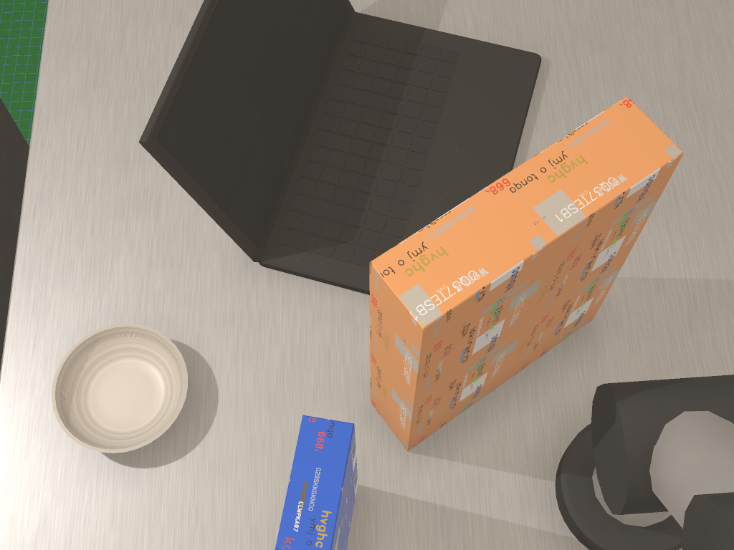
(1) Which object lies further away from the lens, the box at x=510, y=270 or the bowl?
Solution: For the box at x=510, y=270 versus the bowl, the deeper object is the bowl.
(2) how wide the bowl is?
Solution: The bowl is roughly 11.6 centimeters across.
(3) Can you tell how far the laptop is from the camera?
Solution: In camera coordinates, the laptop has a depth of 96.2 centimeters.
